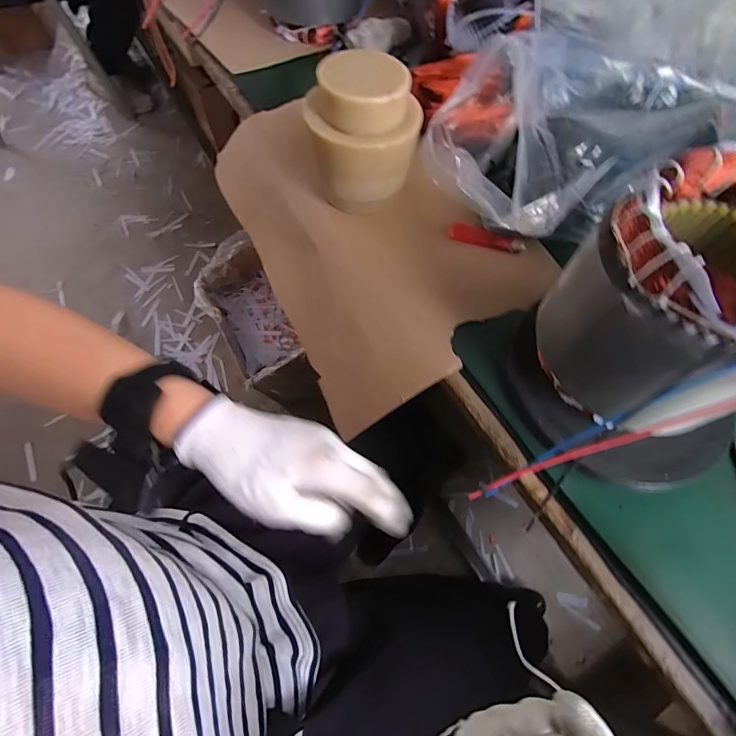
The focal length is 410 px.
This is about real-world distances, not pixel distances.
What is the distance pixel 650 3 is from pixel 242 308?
101.2cm

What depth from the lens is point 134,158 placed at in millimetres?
1761

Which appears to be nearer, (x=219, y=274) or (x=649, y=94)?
(x=649, y=94)

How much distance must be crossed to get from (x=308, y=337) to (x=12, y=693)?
0.42 m

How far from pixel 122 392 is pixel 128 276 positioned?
140.2 cm

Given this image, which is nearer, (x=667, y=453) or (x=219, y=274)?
(x=667, y=453)

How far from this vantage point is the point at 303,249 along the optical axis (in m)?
0.52

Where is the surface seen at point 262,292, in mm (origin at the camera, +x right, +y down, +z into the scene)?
(-306, -219, 1170)

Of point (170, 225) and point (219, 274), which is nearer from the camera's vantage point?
point (219, 274)

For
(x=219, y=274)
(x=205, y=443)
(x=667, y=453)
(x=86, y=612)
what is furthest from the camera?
(x=219, y=274)

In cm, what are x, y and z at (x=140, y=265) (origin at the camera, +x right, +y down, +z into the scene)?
(-80.9, -36.6, 144.0)

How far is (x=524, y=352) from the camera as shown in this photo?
15.05 inches

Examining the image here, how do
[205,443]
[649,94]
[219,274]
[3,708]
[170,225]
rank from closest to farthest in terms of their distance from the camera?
[3,708], [205,443], [649,94], [219,274], [170,225]

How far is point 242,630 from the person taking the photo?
26.0 centimetres

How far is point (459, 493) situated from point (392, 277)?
31.00 inches

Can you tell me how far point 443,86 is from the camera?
0.57 meters

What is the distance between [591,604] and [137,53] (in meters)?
2.94

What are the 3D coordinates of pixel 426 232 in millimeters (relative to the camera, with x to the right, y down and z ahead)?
(66, -153, 458)

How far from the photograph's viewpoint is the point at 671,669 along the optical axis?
28.5 cm

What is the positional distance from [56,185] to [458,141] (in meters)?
1.97

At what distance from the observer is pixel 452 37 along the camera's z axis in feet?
1.90

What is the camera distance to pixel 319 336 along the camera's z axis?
51.3 centimetres

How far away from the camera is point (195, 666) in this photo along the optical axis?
7.82 inches
